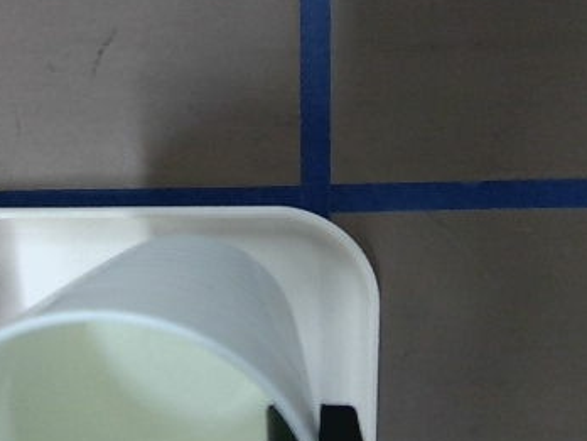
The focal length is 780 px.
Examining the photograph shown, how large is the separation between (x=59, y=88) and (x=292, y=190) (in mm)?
85

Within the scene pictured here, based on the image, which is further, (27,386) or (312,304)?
(312,304)

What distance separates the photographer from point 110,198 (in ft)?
0.87

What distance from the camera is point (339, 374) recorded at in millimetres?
282

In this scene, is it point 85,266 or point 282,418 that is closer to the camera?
point 282,418

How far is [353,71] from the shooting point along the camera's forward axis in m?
0.26

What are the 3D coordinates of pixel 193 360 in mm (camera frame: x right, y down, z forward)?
(-28, 38, 217)

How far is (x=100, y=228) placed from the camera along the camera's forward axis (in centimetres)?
26.6

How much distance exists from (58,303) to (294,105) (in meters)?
0.13

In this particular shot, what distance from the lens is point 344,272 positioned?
26.9cm

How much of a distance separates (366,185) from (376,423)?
0.09 m

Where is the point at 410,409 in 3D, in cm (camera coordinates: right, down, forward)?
(4.2, 6.8, 28.9)

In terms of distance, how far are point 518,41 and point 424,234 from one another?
7.1 cm

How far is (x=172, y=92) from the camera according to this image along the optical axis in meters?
0.26

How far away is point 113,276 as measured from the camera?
0.17 metres

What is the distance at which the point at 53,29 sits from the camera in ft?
0.82

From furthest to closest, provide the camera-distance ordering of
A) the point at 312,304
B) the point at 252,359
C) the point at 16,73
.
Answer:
the point at 312,304, the point at 16,73, the point at 252,359

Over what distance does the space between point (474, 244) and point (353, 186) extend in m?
0.05

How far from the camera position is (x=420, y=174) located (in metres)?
0.27

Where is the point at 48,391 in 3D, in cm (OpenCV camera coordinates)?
(-6.1, 4.2, 19.4)

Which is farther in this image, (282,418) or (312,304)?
(312,304)

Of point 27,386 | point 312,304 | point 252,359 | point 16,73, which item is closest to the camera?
point 252,359

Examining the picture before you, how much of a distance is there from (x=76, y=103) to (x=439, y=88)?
0.394ft
